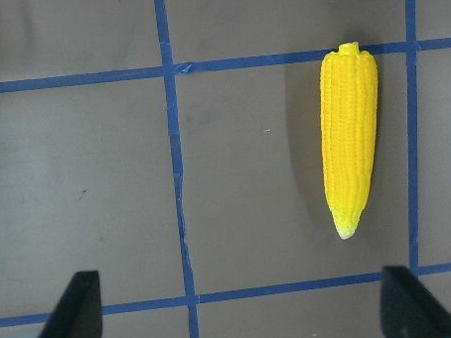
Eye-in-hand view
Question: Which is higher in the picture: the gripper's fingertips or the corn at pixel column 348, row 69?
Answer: The corn at pixel column 348, row 69.

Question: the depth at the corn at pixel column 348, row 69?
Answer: 40.6 centimetres.

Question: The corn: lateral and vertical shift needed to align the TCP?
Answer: 11.3 centimetres to the right and 7.0 centimetres up.

